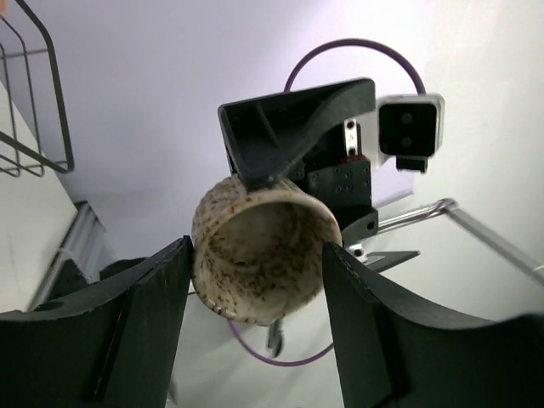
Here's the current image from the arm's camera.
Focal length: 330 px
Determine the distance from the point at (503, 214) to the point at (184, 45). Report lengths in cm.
111.4

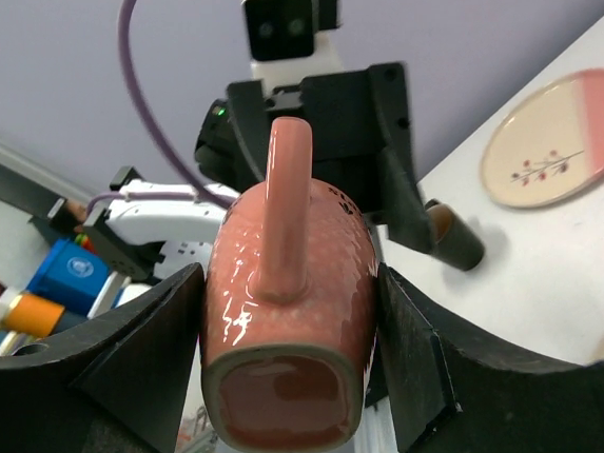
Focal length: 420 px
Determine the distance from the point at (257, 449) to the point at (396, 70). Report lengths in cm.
19.9

